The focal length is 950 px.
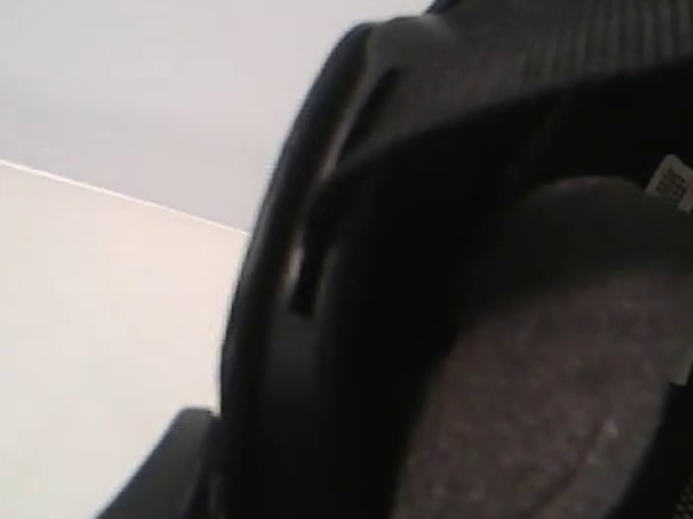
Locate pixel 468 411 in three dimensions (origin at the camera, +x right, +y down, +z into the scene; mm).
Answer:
(10, 13, 81)

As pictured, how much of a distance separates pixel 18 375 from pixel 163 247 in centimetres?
20.0

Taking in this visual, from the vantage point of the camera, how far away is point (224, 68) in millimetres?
698

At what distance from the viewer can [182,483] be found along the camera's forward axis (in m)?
0.094

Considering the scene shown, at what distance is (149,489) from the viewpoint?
0.094 metres

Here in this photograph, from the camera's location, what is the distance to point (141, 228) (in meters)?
1.004

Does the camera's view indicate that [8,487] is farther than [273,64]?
Yes

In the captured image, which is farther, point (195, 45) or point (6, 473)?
point (6, 473)

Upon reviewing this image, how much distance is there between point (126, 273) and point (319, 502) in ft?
3.064

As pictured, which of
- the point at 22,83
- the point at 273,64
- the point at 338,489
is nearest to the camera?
the point at 338,489

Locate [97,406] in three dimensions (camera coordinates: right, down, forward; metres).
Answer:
(-0.245, 0.144, 0.939)

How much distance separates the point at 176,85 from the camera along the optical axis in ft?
2.483

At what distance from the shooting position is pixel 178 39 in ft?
2.268

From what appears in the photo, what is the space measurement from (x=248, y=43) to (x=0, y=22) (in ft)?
0.896

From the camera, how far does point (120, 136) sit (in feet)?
2.942

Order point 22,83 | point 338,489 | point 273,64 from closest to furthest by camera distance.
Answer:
point 338,489, point 273,64, point 22,83

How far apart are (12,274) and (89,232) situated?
0.335 ft

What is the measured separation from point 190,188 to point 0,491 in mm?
349

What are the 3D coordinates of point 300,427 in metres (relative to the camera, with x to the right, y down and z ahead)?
(-0.004, 0.015, 0.084)

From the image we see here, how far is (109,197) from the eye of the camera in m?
1.040

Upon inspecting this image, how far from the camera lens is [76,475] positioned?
3.000ft

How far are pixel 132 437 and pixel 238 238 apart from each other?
21.7 centimetres
